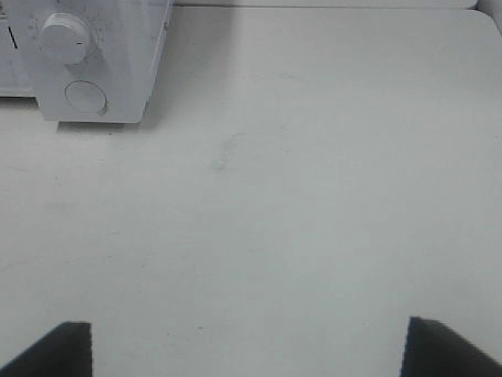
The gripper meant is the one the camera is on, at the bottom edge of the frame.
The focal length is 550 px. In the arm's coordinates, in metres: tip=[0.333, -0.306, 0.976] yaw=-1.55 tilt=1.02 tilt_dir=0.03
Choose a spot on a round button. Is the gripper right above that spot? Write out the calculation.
Round button: pixel (65, 35)
Going straight down, the gripper lands: below the picture
Offset right in the picture ≈ -0.136 m
Offset up in the picture ≈ 0.329 m
Picture right, in the arm's axes = (cos(yaw), sin(yaw)) = (cos(-1.55), sin(-1.55)) = (0.021, -1.000)
Picture up, in the arm's axes = (-sin(yaw), cos(yaw)) = (1.000, 0.021)
Move = offset right × picture right + offset up × picture up = -0.136 × (0.021, -1.000) + 0.329 × (1.000, 0.021) = (0.326, 0.143) m
Goal = tip + move = (0.333, -0.306) + (0.326, 0.143) = (0.659, -0.163) m
Distance to move = √(0.326² + 0.143²) = 0.356 m
Lined up (within 0.02 m)? 0.356 ≥ 0.02, so no
